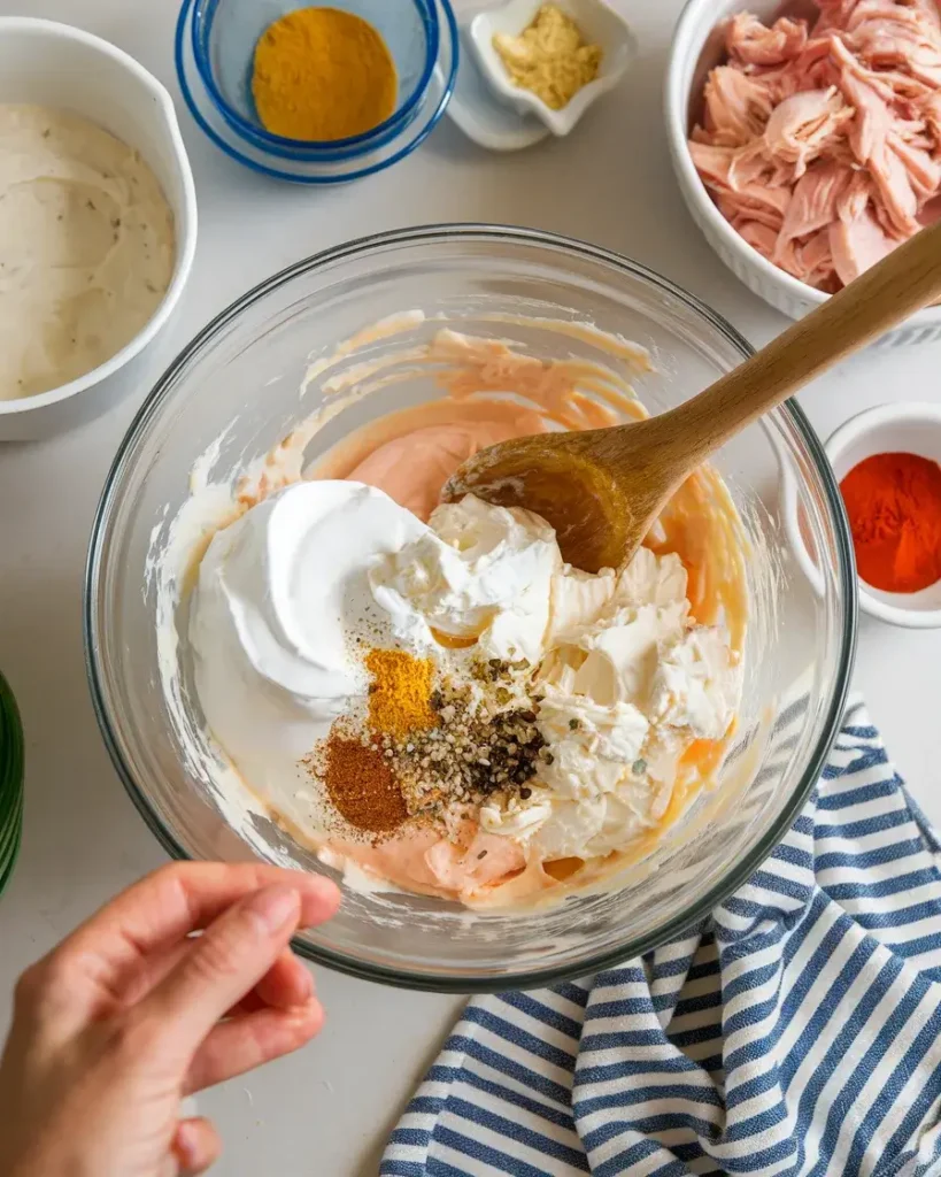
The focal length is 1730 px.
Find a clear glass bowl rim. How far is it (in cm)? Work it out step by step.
Location: (841, 559)
Edge pixels: (270, 277), (711, 906)
Size in pixels = √((711 − 270)² + (906 − 277)²) = 768 px
Actual size ≈ 24.0 cm
Depth = focal length × actual size ÷ size in pixels = 1730 × 24.0 ÷ 768 = 54.1 cm
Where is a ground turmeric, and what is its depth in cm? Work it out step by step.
Location: (400, 692)
Edge pixels: (392, 649), (407, 733)
Size in pixels = √((407 − 392)² + (733 − 649)²) = 85 px
Actual size ≈ 2.7 cm
Depth = focal length × actual size ÷ size in pixels = 1730 × 2.7 ÷ 85 = 55.0 cm
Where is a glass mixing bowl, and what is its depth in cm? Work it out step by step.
Location: (267, 402)
Edge pixels: (208, 327), (755, 862)
Size in pixels = √((755 − 208)² + (862 − 327)²) = 765 px
Actual size ≈ 25.3 cm
Depth = focal length × actual size ÷ size in pixels = 1730 × 25.3 ÷ 765 = 57.2 cm
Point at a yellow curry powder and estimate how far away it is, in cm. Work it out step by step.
Location: (323, 76)
Edge pixels: (253, 74), (398, 79)
Size in pixels = √((398 − 253)² + (79 − 74)²) = 145 px
Actual size ≈ 5.2 cm
Depth = focal length × actual size ÷ size in pixels = 1730 × 5.2 ÷ 145 = 62.0 cm
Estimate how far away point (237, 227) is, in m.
0.636
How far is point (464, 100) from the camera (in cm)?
63.4
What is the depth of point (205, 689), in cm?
57.3
